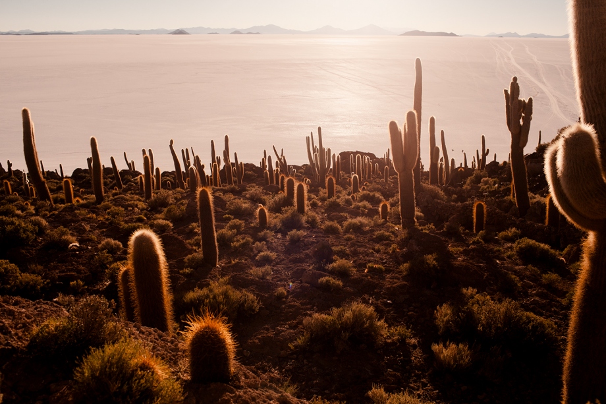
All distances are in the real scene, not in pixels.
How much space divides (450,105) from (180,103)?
165 feet

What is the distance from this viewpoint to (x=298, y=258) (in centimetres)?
1202

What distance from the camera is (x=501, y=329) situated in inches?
278

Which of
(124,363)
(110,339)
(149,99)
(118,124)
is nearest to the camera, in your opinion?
(124,363)

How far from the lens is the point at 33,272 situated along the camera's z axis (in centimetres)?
1053

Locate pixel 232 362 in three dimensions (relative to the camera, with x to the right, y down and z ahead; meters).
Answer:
(-0.98, 2.22, 5.46)

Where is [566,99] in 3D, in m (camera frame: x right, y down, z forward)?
(49.35, -19.22, 73.56)

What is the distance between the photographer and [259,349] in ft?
24.6

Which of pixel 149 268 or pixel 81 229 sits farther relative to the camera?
pixel 81 229

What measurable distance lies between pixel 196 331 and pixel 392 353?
12.5ft

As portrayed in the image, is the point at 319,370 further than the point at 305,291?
No

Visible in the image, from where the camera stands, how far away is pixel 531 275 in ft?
33.1

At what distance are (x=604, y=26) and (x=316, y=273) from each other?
25.2 feet

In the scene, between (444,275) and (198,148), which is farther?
(198,148)

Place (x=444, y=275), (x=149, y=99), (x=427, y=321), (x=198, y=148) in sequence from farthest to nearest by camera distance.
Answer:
(x=149, y=99) → (x=198, y=148) → (x=444, y=275) → (x=427, y=321)

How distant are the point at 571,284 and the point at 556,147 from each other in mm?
5828

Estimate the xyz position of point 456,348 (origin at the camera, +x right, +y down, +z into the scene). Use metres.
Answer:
(2.58, 2.46, 6.62)

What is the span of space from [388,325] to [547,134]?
6129 cm

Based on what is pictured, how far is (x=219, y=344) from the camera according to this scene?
5074 mm

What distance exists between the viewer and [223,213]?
1798 centimetres

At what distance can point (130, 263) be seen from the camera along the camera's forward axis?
706 centimetres

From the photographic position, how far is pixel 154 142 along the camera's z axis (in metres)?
51.8

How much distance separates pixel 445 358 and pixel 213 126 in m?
59.5
